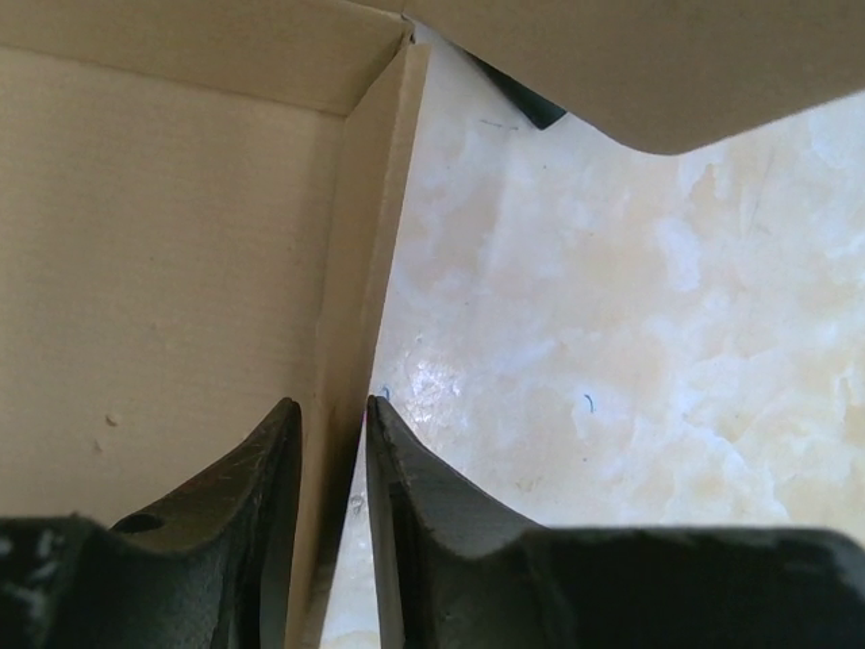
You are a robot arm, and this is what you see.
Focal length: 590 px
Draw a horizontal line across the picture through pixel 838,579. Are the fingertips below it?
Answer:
no
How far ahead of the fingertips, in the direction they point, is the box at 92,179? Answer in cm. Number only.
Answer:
6
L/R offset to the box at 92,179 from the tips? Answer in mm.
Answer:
71 left
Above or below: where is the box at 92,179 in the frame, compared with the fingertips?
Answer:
above
